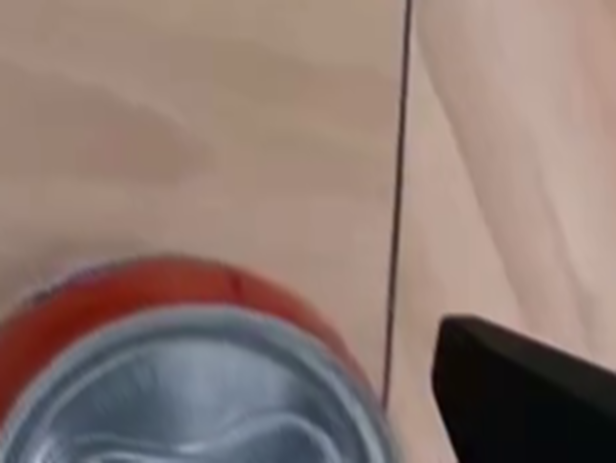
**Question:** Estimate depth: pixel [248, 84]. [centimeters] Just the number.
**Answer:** 24.5

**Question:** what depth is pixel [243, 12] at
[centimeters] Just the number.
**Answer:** 24.5

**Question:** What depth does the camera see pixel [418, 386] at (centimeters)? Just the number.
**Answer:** 30.6

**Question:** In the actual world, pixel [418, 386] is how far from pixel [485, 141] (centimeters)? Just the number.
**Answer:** 8.5

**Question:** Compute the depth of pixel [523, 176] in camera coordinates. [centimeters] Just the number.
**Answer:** 32.1

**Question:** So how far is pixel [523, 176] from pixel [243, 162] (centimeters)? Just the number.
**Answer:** 11.7

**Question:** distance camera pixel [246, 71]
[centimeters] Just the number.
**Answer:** 24.5

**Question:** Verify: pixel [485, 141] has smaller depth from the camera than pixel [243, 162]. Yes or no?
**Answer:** no

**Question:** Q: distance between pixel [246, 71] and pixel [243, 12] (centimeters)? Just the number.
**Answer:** 1.7

